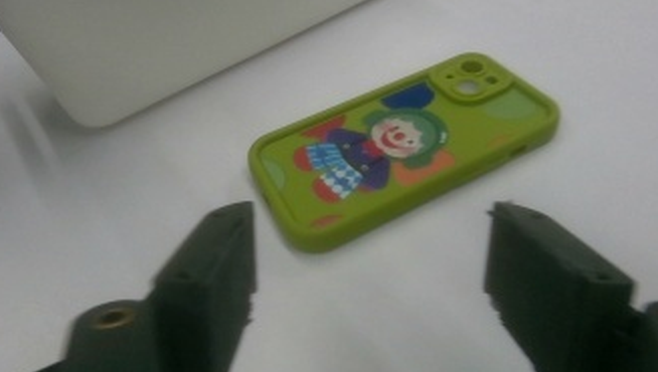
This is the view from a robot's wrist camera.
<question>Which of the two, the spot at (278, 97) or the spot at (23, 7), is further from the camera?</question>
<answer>The spot at (278, 97)</answer>
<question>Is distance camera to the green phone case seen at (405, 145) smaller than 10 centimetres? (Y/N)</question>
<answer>N</answer>
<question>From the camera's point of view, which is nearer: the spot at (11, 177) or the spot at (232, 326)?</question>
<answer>The spot at (232, 326)</answer>
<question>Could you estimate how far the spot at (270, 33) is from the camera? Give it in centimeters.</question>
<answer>29.6 centimetres</answer>
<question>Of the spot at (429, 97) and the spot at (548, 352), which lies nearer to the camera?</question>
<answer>The spot at (548, 352)</answer>
